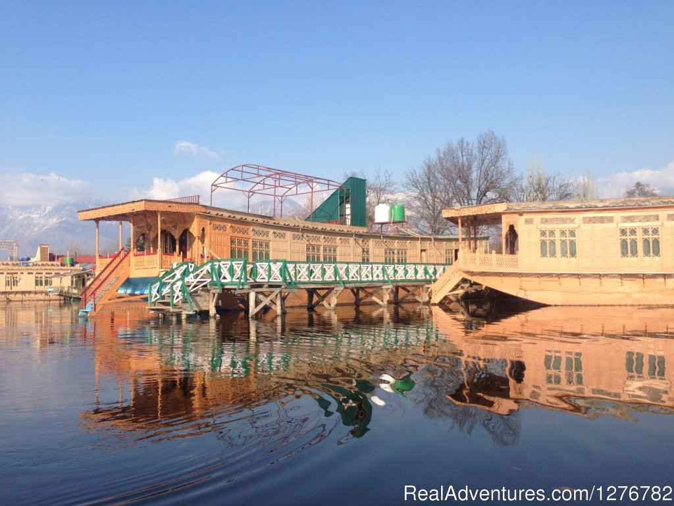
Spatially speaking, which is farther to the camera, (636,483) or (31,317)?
(31,317)

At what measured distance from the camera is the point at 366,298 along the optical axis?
32031mm

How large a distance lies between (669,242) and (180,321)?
75.7 feet

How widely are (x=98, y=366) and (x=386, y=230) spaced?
31.0 m

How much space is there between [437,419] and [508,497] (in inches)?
93.1

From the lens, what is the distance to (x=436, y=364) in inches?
456

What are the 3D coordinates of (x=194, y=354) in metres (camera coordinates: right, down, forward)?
(-3.78, 2.68, 12.99)

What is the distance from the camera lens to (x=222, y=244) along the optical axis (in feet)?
81.1

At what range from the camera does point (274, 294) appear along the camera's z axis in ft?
72.1

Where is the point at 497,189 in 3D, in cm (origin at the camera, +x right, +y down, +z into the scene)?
(1601, -634, 4897)

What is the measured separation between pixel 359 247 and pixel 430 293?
6.08 meters

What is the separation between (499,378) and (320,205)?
3156 cm

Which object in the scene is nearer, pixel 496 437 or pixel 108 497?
pixel 108 497

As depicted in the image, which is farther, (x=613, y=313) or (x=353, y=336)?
(x=613, y=313)

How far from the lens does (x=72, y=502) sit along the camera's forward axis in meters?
4.89

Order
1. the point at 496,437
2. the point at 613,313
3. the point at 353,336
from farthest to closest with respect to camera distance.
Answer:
the point at 613,313 > the point at 353,336 > the point at 496,437

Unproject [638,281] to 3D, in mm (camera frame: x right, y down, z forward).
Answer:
(14874, 1414, 24219)

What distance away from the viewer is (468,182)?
161ft

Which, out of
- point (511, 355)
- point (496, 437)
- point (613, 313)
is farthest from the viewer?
point (613, 313)

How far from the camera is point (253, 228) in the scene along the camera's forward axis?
26375mm

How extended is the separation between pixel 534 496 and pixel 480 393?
3697mm

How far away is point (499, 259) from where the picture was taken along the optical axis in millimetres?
25641

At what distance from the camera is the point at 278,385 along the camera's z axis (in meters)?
9.54
